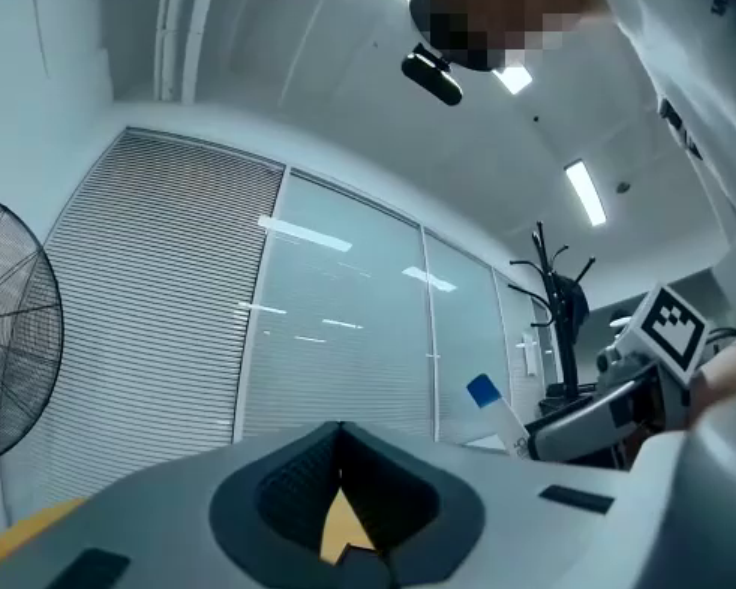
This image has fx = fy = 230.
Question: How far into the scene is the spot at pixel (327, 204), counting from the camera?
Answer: ~133.2 cm.

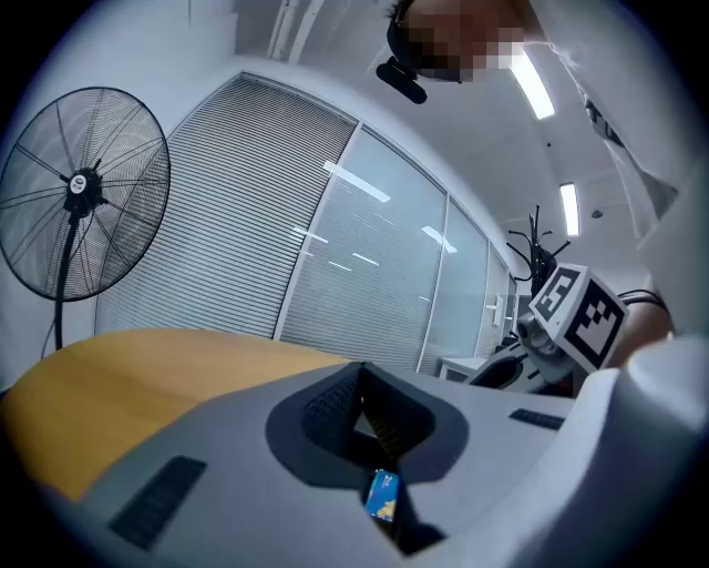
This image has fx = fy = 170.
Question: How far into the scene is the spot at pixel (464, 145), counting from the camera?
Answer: ~163.3 cm.

